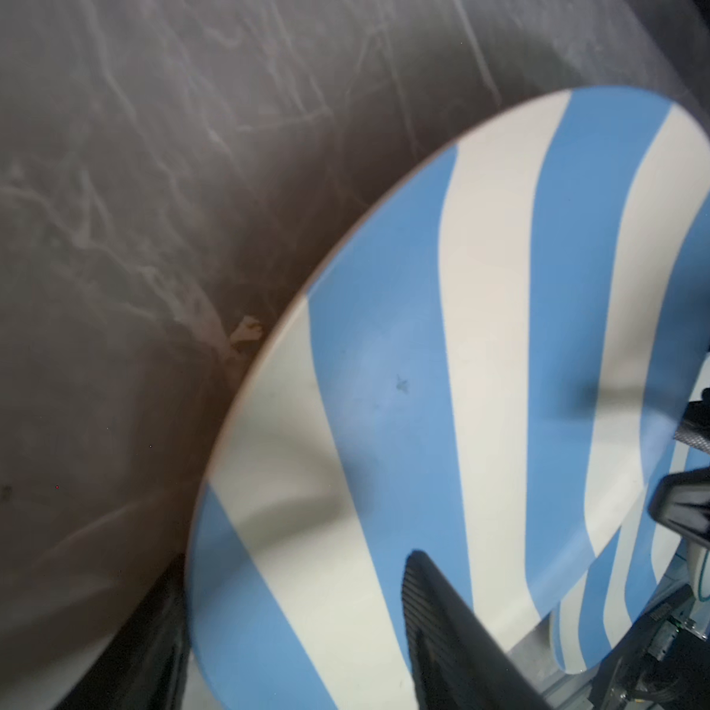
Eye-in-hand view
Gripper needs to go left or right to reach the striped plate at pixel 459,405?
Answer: right
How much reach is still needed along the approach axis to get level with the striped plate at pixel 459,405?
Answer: 0.025 m
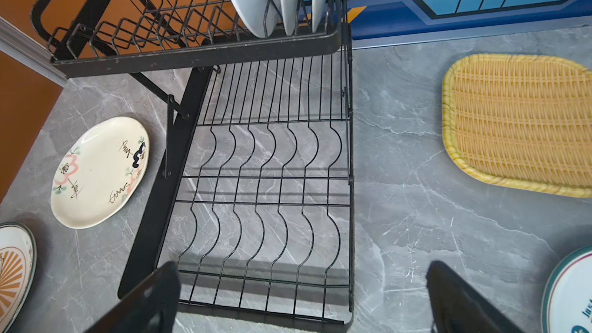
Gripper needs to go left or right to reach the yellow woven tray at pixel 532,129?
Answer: right
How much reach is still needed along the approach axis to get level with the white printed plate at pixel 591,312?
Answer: 0.099 m
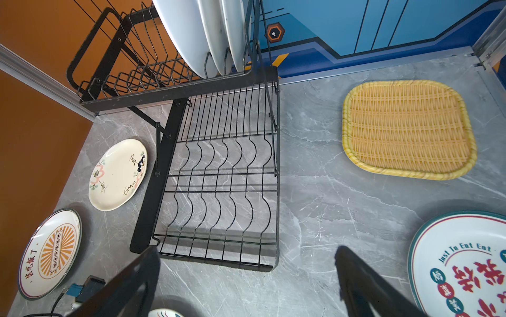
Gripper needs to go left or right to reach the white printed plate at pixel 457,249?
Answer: right
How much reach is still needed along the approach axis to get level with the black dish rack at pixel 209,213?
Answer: 0.246 m
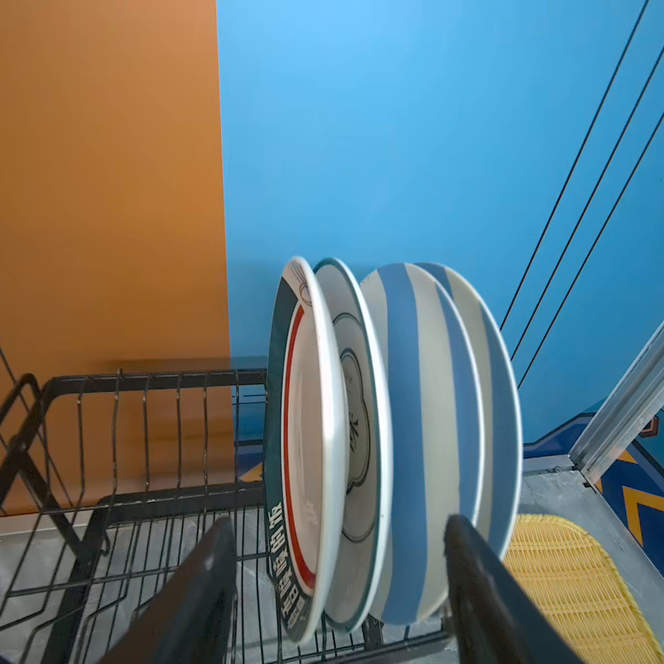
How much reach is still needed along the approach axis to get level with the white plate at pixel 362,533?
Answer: 0.049 m
